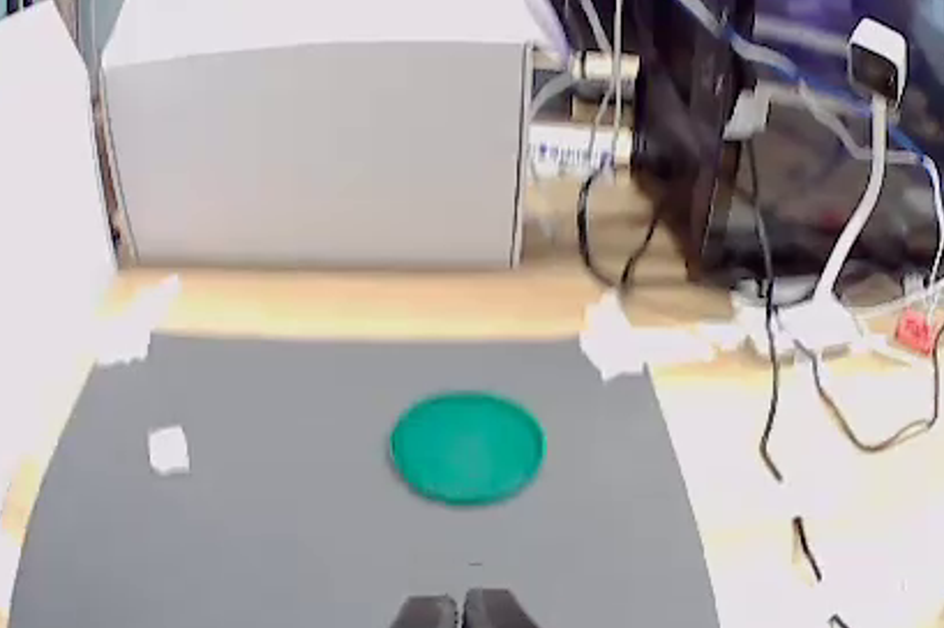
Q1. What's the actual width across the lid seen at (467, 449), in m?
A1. about 0.09 metres

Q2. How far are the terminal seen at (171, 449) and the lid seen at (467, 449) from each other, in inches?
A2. about 7 inches

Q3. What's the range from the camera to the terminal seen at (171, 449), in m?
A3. about 0.34 metres

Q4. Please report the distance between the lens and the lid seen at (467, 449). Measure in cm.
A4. about 35 centimetres

